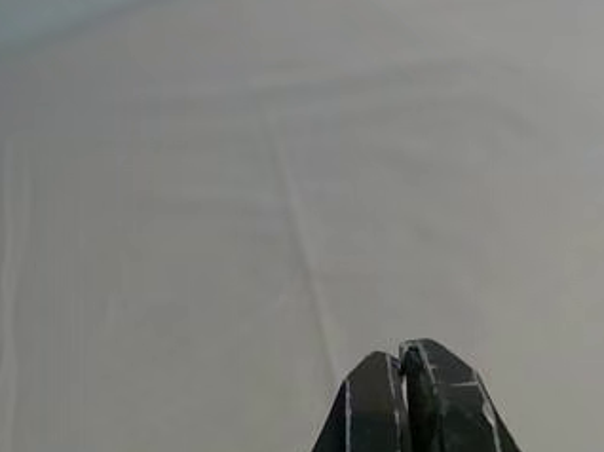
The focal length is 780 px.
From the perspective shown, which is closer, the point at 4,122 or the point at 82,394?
the point at 82,394

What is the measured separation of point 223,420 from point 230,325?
0.236 feet

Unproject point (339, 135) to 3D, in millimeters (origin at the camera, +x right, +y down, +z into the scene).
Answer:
(31, -70, 625)

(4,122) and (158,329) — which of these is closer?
(158,329)

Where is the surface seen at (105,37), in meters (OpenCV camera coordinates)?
(-0.210, -0.202, 0.877)

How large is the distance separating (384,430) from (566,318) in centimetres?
38.8

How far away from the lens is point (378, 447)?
7.8 centimetres

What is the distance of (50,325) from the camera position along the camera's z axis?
577 mm

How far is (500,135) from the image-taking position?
1.847 ft

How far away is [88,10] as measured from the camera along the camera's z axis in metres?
0.906

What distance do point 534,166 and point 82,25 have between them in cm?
58.0

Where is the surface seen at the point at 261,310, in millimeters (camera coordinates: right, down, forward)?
(-26, 57, 520)

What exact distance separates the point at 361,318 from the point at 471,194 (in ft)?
0.391

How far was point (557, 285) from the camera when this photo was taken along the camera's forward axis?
45.5cm

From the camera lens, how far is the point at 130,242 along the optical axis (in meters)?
0.615

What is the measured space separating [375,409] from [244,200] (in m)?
0.527

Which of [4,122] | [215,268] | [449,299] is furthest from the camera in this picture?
[4,122]

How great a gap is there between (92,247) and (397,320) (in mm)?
272

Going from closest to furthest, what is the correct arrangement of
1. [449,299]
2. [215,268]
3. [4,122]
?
[449,299]
[215,268]
[4,122]

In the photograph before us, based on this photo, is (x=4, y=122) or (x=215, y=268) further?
(x=4, y=122)

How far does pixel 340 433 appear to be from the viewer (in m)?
0.081

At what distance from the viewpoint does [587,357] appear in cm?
41.6

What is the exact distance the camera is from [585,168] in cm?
51.4
